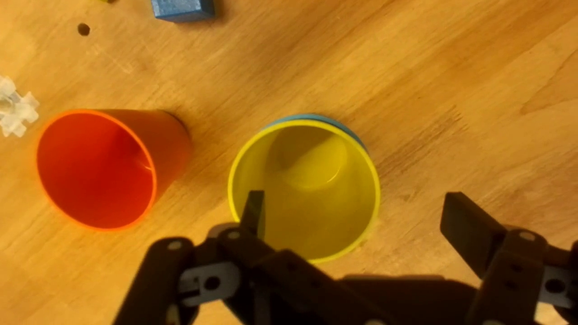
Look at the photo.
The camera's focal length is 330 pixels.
If I drew a straight line from the spot at (543, 157) to the yellow cup @ (311, 180), how long would it be (inches)? Digits only. Answer: 7.0
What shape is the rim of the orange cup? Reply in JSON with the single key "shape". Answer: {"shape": "round"}
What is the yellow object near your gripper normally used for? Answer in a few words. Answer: Holding drinks
how far away is the yellow cup @ (311, 180) from the camera in this shot
Measure in inches. Digits only. Answer: 10.8
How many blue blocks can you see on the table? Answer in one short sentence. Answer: There is one blue block.
